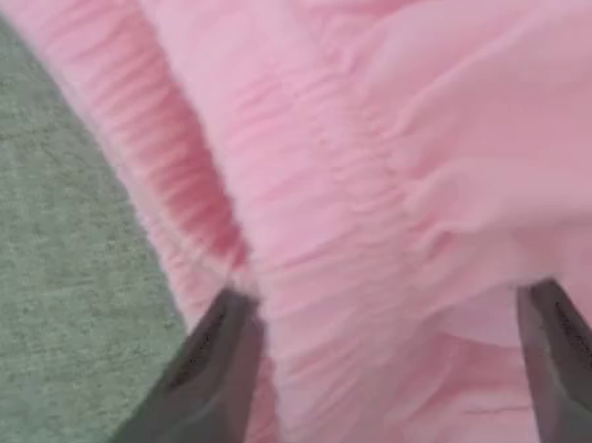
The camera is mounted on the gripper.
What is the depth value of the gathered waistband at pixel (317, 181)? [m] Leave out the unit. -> 0.089
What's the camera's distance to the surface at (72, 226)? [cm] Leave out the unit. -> 11.9
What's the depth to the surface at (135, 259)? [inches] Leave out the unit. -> 4.7
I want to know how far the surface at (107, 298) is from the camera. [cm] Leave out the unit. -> 11.9
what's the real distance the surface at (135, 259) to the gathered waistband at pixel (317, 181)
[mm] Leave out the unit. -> 44
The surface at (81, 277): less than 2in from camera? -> nope
